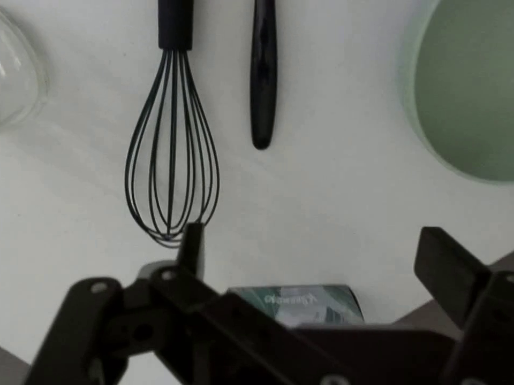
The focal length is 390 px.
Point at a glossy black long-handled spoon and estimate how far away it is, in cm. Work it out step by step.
Location: (263, 54)
Edges: (250, 74), (277, 74)
Span in the image = 277 - 250 = 27 px
Real span ≈ 1.8 cm
Depth = focal length · real span / span in the image = 390 · 1.8 / 27 = 26.0 cm
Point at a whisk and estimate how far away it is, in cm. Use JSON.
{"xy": [189, 205], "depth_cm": 31.9}
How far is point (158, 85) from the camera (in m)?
0.26
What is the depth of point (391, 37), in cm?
26.9
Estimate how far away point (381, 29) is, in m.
0.27
